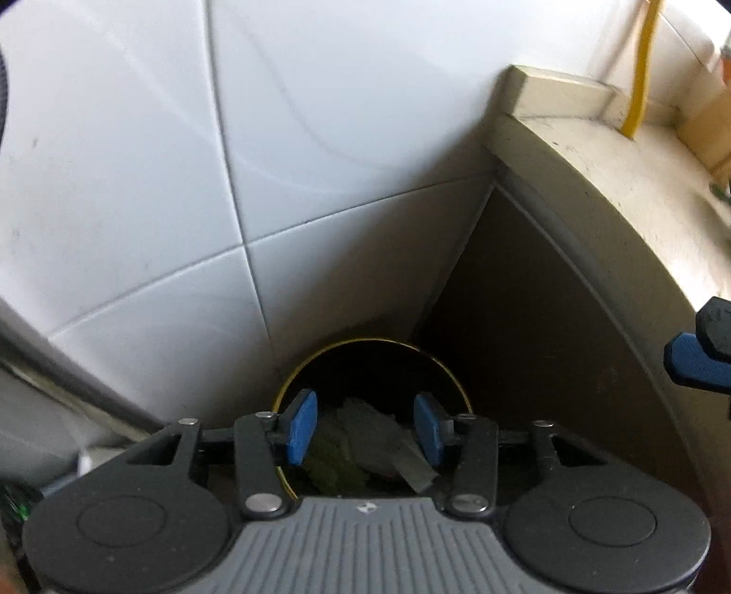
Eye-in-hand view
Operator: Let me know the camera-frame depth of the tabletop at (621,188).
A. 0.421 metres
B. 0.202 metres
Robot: B.
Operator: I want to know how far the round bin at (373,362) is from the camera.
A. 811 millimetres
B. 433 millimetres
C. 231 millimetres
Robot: B.
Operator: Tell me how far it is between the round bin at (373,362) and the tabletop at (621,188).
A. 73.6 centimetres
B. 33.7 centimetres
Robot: B.
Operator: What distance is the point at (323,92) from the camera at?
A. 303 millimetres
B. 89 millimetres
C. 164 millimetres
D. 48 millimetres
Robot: C.
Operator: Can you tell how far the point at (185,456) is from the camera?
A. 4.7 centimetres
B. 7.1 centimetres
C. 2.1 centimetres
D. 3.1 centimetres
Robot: B.
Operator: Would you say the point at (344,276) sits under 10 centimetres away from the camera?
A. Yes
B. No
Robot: B.
